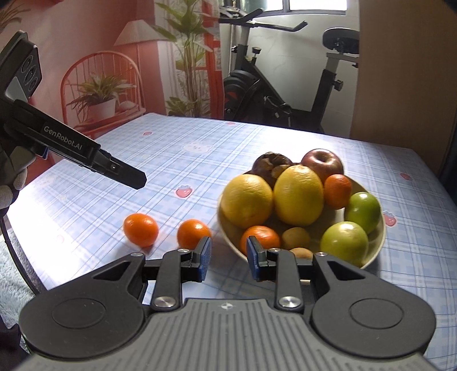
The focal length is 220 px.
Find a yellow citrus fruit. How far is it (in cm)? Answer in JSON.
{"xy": [246, 200], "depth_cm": 19.3}
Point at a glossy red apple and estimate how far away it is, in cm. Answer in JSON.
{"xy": [324, 163], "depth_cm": 22.2}
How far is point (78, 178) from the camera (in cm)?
35.4
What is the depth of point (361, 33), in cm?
35.9
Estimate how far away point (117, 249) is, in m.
0.208
